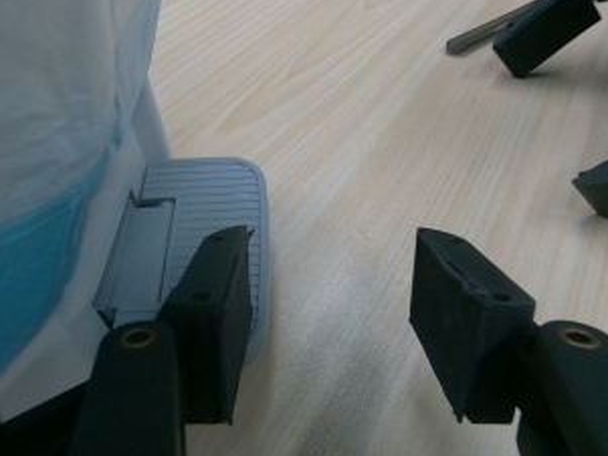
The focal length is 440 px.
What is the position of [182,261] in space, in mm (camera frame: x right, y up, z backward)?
(-29, -8, -105)

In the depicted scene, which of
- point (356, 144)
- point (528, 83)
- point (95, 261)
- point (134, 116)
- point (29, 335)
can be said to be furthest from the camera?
point (528, 83)

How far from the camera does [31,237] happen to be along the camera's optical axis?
0.059 metres

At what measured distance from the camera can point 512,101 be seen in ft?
0.684

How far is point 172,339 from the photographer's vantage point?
6.4cm

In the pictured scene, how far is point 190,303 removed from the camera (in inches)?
2.73

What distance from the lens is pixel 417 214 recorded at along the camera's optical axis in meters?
0.163

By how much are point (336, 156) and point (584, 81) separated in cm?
13.6

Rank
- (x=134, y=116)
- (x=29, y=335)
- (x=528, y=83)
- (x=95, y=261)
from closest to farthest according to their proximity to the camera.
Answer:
(x=29, y=335), (x=95, y=261), (x=134, y=116), (x=528, y=83)

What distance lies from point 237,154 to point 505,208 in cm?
11.0

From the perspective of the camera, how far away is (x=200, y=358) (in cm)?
6.9

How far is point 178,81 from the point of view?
0.760 ft

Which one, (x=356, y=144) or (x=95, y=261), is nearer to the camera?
(x=95, y=261)

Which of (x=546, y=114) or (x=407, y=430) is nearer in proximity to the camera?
(x=407, y=430)

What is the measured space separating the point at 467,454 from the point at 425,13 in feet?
0.841

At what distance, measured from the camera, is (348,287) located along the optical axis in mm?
143

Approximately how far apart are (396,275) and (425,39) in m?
0.169

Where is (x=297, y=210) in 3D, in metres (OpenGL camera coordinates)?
(-0.002, 0.006, -0.166)

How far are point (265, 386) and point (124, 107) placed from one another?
0.264 feet

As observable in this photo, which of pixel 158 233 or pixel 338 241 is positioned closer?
pixel 158 233

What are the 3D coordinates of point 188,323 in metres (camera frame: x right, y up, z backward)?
(-0.018, -0.015, -0.069)

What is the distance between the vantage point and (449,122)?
0.656 ft

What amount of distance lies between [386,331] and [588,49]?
21.2 cm
